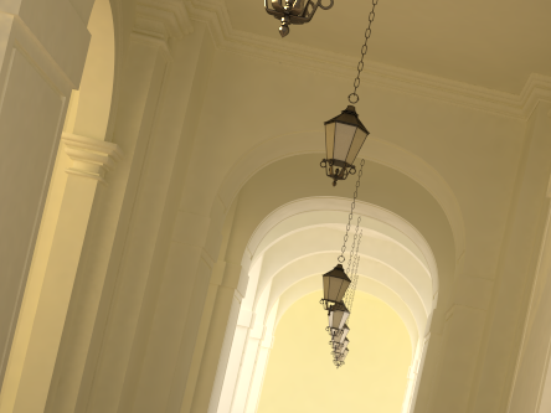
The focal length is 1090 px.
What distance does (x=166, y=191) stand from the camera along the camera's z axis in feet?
47.6

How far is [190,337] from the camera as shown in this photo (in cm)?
1590

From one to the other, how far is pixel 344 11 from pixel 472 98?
2492 millimetres

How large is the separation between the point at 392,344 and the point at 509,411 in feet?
112

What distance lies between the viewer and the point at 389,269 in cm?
3262

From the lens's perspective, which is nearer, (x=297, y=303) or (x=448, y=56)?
(x=448, y=56)

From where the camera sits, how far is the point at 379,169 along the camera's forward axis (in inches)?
788

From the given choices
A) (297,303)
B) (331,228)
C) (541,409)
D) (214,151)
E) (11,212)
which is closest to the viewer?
(541,409)

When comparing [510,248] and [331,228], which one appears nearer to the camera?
[510,248]

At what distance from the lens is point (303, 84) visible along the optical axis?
15718 mm

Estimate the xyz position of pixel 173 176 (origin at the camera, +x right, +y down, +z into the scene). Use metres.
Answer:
(-1.31, -0.36, 14.69)

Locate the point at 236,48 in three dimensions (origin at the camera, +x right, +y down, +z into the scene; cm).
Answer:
(-51, -214, 1579)

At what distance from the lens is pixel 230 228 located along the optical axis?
19.9m

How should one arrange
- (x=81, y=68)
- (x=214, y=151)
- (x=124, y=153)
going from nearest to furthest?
(x=81, y=68), (x=124, y=153), (x=214, y=151)

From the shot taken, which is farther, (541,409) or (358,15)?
(358,15)

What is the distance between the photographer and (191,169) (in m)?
15.6

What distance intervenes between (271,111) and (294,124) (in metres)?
0.38

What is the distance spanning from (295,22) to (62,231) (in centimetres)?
847

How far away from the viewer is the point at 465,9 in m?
12.9

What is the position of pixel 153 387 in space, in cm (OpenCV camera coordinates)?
(-168, 248, 1501)

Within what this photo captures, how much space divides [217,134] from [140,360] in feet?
10.9

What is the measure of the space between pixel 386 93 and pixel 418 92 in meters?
0.45

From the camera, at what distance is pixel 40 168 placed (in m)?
8.01
